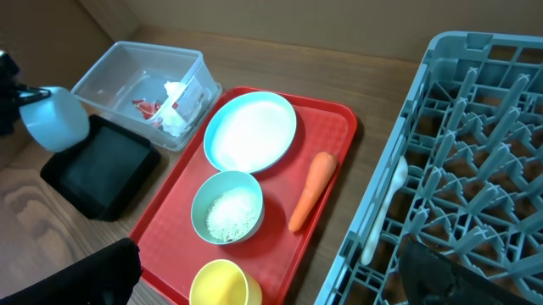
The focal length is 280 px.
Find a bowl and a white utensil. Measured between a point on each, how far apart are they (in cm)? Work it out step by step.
Bowl: at (229, 180), depth ≈ 45.8 cm
White utensil: at (400, 173), depth ≈ 36.8 cm
Gap across the image ≈ 24.3 cm
Depth gap = 45.8 - 36.8 = 9.0 cm
Straight-line distance = √(gap across the image² + depth gap²) = √(24.3² + 9.0²) = 25.9 cm
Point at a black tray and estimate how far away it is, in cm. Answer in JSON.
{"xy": [97, 173], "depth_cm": 61.4}
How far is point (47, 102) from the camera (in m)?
0.433
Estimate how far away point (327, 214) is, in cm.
41.0
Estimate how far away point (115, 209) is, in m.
0.519
